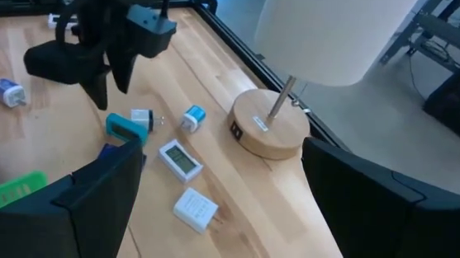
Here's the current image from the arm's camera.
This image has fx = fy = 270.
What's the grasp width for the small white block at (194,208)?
46 mm
